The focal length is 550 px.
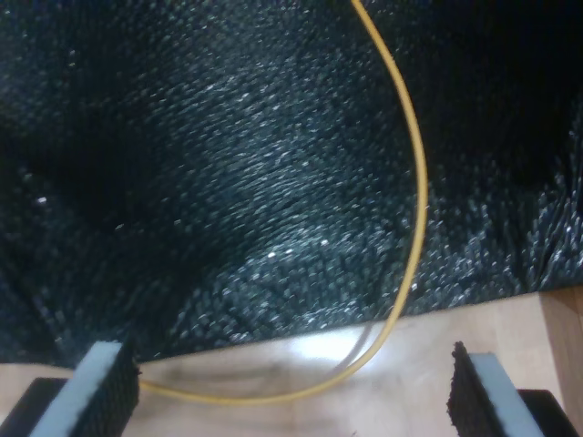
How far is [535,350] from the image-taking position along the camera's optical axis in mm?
440

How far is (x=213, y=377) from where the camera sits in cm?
43.5

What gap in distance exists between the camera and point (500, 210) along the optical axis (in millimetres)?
422

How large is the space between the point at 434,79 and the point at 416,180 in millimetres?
84

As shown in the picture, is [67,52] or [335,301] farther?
[67,52]

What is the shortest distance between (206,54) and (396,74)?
153 mm

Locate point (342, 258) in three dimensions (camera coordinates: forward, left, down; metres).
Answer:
(0.418, -0.034, 0.031)

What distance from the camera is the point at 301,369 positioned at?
43.4 centimetres

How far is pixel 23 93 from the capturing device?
0.447 m

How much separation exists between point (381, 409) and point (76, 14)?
15.74 inches

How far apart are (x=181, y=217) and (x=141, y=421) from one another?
16.3 centimetres

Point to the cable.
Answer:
(421, 209)

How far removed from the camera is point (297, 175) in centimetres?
43.1

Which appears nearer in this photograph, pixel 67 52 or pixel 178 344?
pixel 178 344

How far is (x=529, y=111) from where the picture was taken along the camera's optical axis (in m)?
0.439

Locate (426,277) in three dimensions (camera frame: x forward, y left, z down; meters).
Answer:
(0.416, -0.096, 0.045)

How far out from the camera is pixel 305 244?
0.420m
